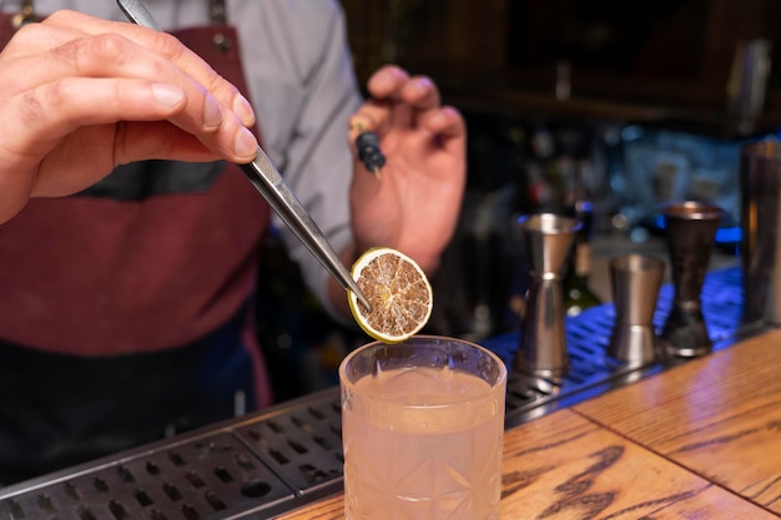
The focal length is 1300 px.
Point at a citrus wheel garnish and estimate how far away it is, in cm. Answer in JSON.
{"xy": [391, 294], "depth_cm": 70.4}
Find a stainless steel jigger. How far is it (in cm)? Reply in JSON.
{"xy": [545, 294], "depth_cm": 81.3}
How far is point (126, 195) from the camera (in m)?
0.95
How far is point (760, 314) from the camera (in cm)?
90.1
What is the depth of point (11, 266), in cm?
93.3
